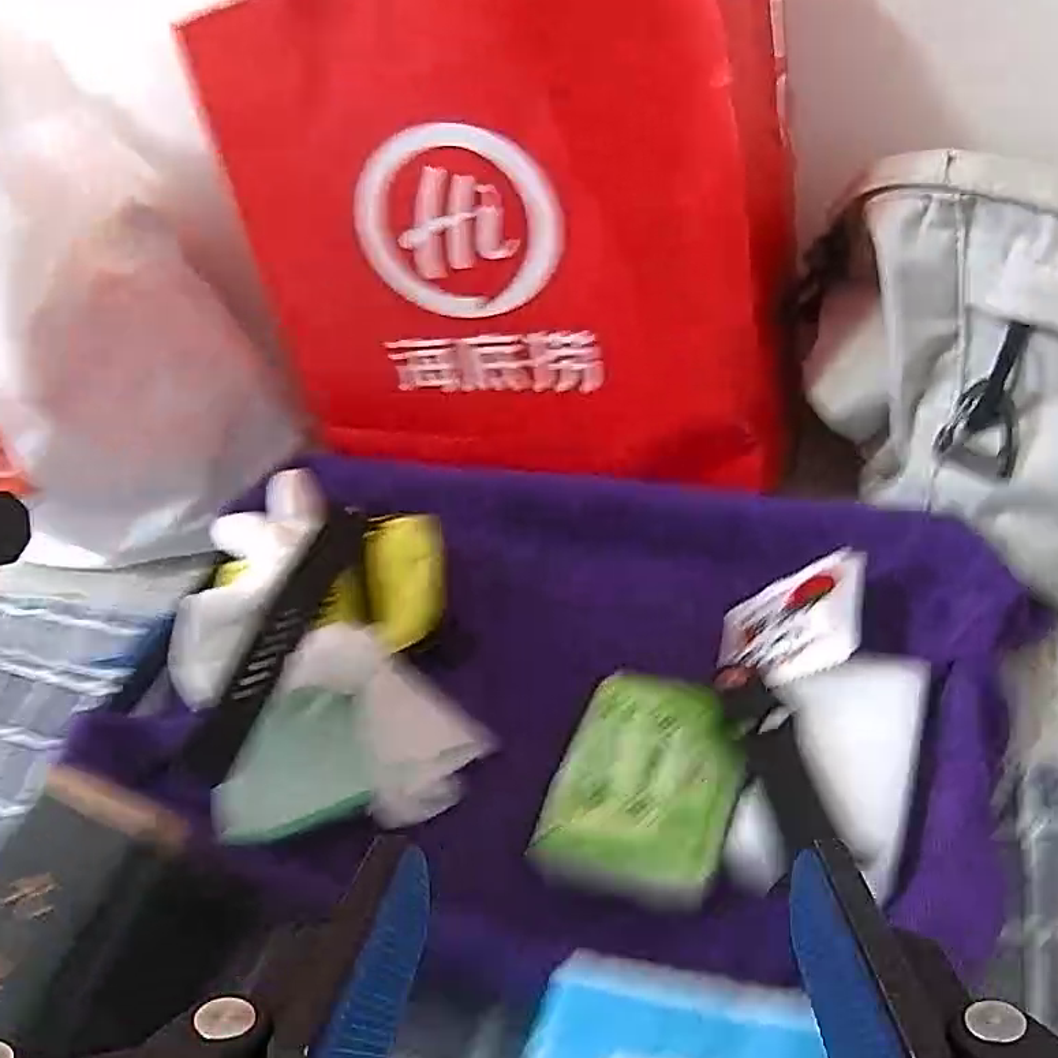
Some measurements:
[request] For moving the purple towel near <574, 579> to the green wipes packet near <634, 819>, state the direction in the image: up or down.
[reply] down
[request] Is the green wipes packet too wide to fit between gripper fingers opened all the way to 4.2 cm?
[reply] yes
